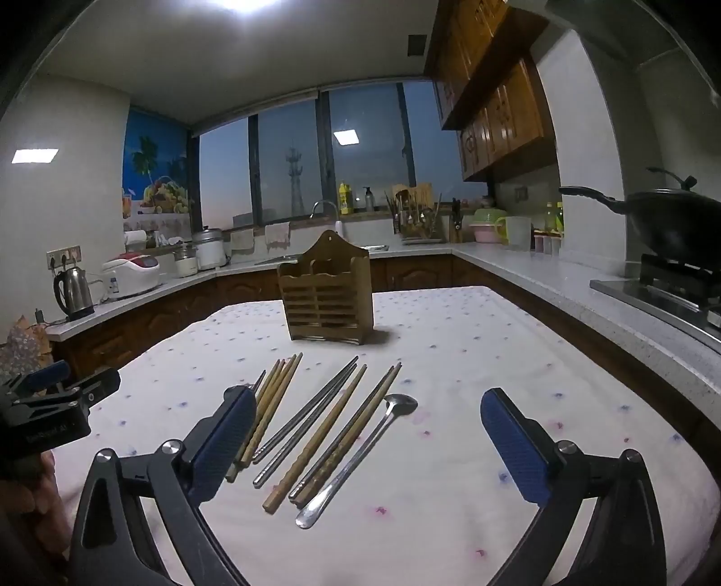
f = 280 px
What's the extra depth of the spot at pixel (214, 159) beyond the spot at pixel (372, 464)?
183.6 centimeters
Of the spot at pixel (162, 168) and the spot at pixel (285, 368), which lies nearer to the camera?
the spot at pixel (285, 368)
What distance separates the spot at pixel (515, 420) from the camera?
7.8 centimeters
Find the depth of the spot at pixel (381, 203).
201.8 centimeters
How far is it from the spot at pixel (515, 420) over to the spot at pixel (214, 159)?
284.1 centimeters
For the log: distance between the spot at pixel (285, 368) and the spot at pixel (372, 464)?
21.3 centimeters
